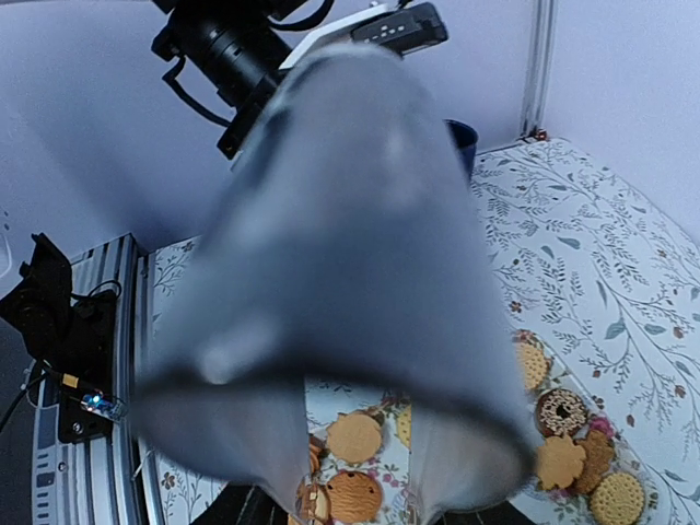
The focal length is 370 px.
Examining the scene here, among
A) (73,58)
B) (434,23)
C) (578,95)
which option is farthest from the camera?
(578,95)

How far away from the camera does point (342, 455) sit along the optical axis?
0.829ft

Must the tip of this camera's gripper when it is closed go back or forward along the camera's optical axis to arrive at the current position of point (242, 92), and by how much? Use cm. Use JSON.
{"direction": "forward", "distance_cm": 12.1}

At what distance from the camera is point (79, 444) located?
0.896 feet

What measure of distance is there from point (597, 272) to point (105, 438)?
554 mm

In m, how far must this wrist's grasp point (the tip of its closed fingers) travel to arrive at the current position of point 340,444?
0.184

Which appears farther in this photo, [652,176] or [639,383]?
[652,176]

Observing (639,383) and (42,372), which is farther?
(42,372)

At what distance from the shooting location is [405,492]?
239mm

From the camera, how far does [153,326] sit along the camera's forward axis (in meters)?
0.376

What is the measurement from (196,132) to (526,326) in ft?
1.502

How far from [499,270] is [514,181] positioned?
0.606ft

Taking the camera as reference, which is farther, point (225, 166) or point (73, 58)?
point (225, 166)

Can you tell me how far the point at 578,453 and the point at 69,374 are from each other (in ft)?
1.545

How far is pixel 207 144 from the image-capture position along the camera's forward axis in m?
0.463

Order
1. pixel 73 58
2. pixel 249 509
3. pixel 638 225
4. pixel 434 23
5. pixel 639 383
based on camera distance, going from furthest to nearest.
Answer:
pixel 638 225
pixel 73 58
pixel 639 383
pixel 434 23
pixel 249 509

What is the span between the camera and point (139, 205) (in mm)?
480

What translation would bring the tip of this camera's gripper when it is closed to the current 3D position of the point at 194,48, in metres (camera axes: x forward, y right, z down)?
(0.117, -0.109, -0.197)

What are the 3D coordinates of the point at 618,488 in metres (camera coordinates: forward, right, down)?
(0.198, 0.206, 0.175)

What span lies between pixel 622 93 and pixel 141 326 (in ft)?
2.427

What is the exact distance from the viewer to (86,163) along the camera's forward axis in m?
0.410

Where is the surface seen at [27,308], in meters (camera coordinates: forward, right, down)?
(0.231, -0.275, 0.041)

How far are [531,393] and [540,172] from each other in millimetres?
366

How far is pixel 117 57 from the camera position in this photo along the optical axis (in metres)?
0.343

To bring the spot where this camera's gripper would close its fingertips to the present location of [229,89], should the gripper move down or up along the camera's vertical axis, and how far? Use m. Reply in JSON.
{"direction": "up", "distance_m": 0.165}

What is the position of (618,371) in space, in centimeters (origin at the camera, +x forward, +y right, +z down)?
(28.1, 25.4, 10.5)

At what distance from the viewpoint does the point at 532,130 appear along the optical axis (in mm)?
633
